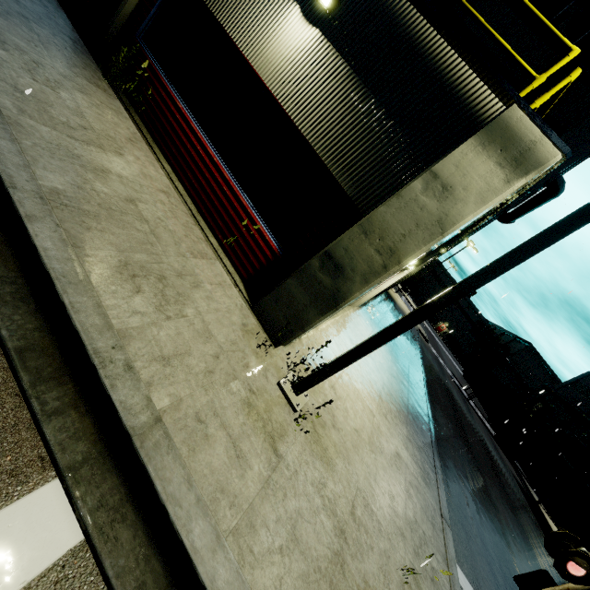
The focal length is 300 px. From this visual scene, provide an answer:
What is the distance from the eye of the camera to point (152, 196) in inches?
193

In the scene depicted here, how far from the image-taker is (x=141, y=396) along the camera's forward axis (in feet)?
8.77

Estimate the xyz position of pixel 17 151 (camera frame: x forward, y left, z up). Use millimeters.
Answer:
(3191, 3007, 1551)

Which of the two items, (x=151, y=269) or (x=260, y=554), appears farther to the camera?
(x=151, y=269)

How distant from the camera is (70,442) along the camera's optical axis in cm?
225

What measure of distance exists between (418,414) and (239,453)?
29.5 feet

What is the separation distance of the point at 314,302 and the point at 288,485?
271cm

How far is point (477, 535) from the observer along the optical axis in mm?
8578

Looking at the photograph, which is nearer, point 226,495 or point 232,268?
point 226,495

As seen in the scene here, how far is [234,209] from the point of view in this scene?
19.2ft

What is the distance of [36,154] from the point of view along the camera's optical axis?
3422 mm

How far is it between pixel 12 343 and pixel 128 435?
1.16 meters

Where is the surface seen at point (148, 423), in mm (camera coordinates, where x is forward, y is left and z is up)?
(2582, 1279, -1126)

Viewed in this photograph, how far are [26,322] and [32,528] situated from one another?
5.00 feet

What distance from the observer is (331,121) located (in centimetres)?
508

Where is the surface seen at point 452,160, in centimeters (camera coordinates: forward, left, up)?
(427, -227, 194)

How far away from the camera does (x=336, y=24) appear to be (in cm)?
496

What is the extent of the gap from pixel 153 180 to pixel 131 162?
0.41 meters

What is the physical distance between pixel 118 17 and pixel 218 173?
14.4ft

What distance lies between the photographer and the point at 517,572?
31.3 ft

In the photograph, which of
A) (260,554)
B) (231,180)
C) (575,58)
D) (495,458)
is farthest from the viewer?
(495,458)

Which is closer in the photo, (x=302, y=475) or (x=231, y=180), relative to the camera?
(x=302, y=475)

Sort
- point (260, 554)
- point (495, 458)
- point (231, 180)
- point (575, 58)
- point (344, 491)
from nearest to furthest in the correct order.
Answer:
1. point (260, 554)
2. point (344, 491)
3. point (231, 180)
4. point (575, 58)
5. point (495, 458)
